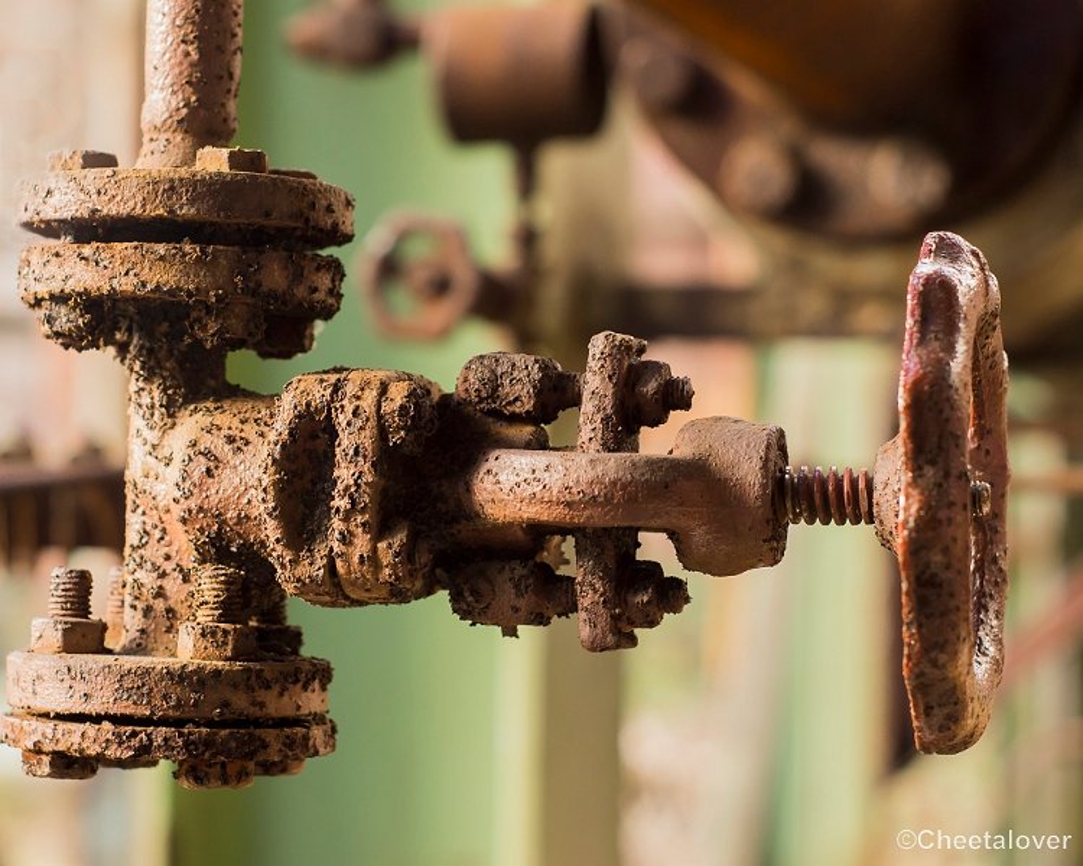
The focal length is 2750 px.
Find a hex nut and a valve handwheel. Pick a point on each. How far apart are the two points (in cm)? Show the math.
Hex nut: pixel (217, 641), depth ≈ 85.8 cm
Valve handwheel: pixel (950, 492), depth ≈ 74.3 cm
Difference across the image ≈ 21.7 cm
Depth difference = 85.8 - 74.3 = 11.5 cm
Total distance = sqrt(difference across the image^2 + depth difference^2) = sqrt(21.7^2 + 11.5^2) = 24.6 cm
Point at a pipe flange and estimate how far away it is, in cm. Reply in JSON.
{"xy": [186, 207], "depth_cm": 84.9}
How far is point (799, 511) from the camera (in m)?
0.833
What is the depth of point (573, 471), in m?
0.817
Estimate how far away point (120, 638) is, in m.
0.908
